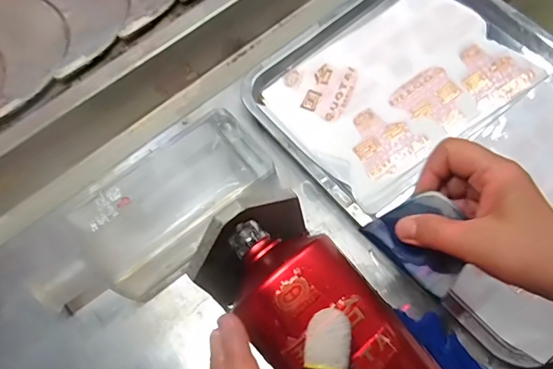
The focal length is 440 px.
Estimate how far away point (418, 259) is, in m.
0.31
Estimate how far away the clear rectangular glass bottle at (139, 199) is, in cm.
40.2
